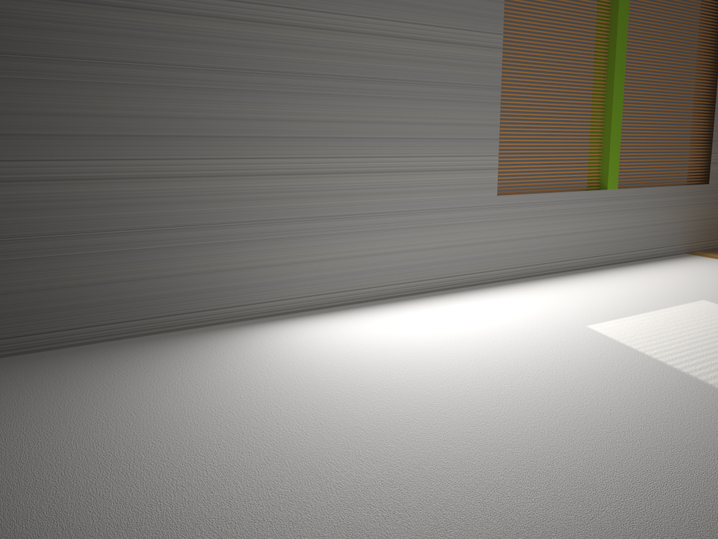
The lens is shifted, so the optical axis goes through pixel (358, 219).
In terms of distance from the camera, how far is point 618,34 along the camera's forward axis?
5117 millimetres

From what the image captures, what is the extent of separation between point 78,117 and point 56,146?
0.58ft

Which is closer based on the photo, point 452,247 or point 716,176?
point 452,247

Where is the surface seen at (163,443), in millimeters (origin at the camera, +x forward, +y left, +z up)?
(2210, 699, -798)

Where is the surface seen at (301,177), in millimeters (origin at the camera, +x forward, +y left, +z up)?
(3776, 348, 260)

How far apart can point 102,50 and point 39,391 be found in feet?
5.43

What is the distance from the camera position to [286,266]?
3792 millimetres

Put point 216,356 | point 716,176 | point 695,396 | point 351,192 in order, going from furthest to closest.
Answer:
1. point 716,176
2. point 351,192
3. point 216,356
4. point 695,396

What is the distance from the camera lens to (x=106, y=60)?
3135 mm

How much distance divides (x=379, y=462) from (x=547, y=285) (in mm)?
2893

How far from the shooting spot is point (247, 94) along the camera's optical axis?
3536mm

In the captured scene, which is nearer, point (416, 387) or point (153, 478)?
point (153, 478)

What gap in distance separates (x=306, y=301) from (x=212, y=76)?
4.81ft

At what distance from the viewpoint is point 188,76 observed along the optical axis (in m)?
3.35

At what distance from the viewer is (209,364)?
9.78 ft

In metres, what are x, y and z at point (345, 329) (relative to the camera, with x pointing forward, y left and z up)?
(3.54, 0.08, -0.63)

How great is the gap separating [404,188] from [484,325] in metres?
1.08

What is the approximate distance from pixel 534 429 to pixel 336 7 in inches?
104

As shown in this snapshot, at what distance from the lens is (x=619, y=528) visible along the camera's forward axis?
1751mm

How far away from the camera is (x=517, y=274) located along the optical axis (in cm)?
484

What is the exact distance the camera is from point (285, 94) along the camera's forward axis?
12.0ft

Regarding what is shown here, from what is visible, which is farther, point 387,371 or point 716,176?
point 716,176

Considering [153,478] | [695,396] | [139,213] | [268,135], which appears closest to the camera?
[153,478]
